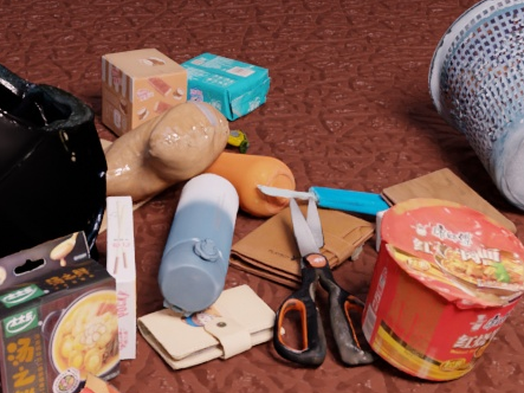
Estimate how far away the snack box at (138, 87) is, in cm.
137.7
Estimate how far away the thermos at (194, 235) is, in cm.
106.3
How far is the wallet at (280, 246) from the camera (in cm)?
112.1
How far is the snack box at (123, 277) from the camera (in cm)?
101.5
